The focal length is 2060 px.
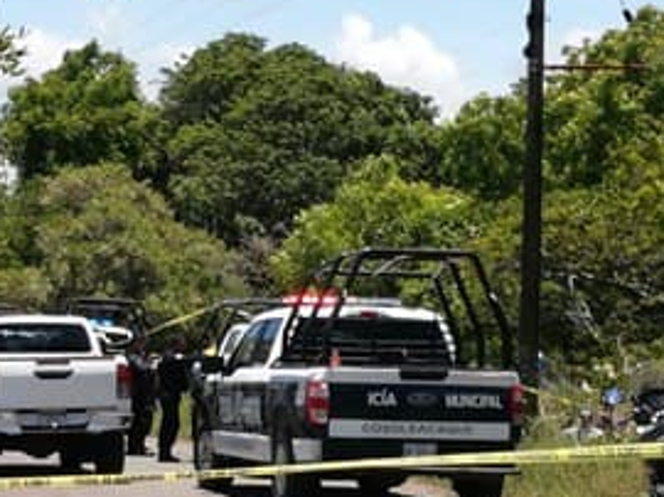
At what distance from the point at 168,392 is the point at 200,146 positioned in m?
48.8

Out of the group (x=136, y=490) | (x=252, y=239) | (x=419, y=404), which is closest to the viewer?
(x=419, y=404)

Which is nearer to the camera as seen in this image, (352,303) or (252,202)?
(352,303)

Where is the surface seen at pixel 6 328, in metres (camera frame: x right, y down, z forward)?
(-3.92, 0.96, 24.59)

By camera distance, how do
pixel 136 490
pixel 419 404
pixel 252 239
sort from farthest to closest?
pixel 252 239
pixel 136 490
pixel 419 404

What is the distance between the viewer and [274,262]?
59635 mm

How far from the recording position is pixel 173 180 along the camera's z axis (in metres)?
75.3

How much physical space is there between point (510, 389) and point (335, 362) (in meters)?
1.61

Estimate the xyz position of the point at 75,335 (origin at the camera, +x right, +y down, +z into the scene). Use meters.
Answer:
(-3.11, 1.05, 24.81)

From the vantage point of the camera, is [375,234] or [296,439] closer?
[296,439]

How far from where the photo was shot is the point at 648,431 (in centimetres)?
1461

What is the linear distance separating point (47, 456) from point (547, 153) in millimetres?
34237

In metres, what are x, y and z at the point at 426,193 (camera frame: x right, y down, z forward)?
(2.64, -1.54, 57.99)

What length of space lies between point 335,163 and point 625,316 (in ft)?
128

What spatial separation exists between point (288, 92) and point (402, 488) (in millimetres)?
53178

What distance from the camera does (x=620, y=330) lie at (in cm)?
3378

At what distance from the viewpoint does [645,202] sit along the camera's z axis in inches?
1202

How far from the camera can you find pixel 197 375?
22.0m

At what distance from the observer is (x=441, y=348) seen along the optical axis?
63.3ft

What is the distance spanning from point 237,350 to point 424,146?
53.6 m

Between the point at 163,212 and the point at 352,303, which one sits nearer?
the point at 352,303

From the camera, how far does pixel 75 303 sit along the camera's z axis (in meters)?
35.4

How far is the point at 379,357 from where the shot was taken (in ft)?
63.2
